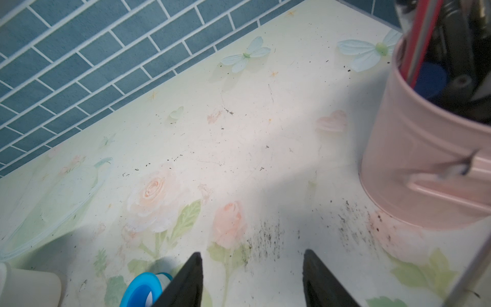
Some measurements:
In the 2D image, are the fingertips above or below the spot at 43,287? The fingertips appear above the spot at 43,287 in the 2D image.
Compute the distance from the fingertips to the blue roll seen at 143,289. The gap from the gripper tips to the blue roll seen at 143,289 is around 0.167 meters.
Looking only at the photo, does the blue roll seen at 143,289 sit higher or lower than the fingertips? The blue roll seen at 143,289 is lower in the photo.
